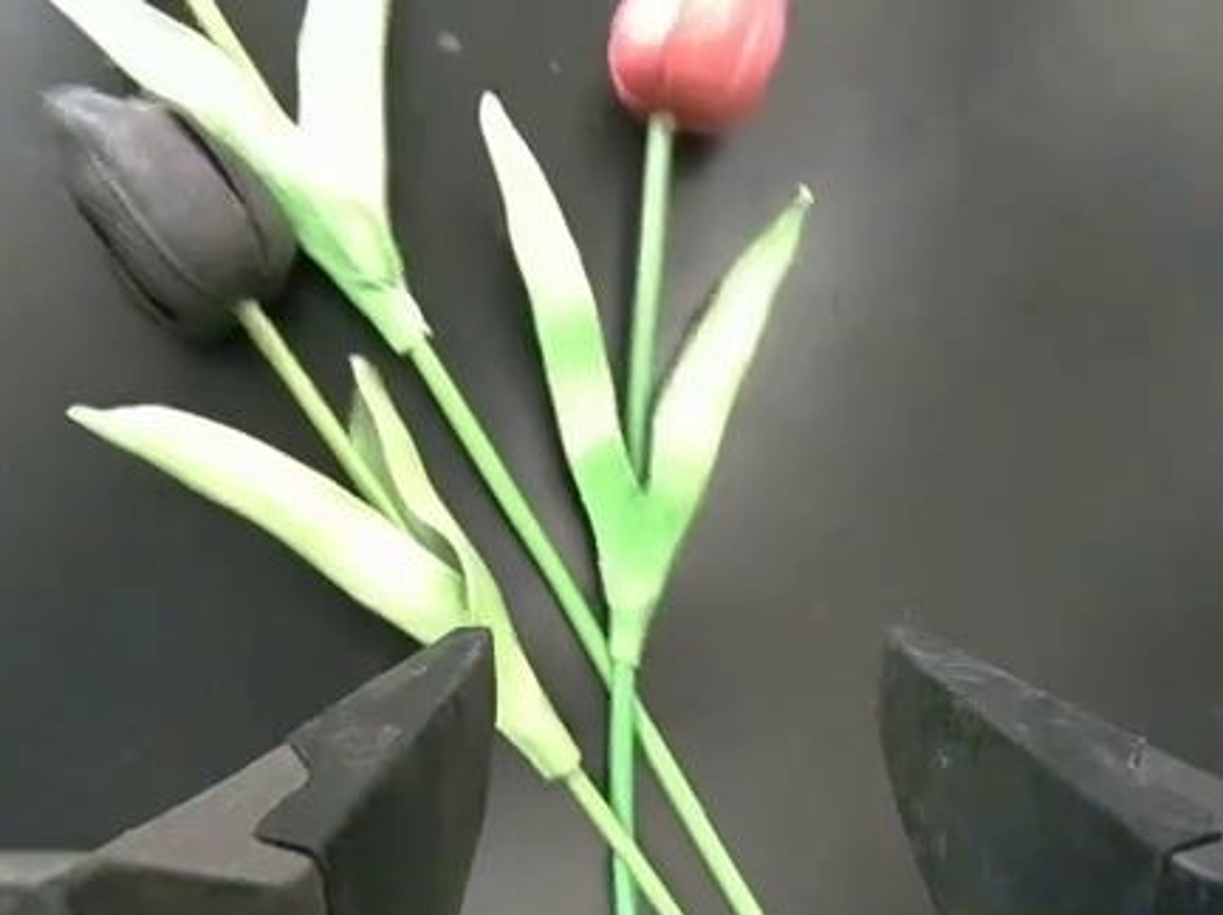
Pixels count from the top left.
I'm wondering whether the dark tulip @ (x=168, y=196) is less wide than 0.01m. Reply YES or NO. NO
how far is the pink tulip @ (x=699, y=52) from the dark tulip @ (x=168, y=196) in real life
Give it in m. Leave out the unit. 0.108
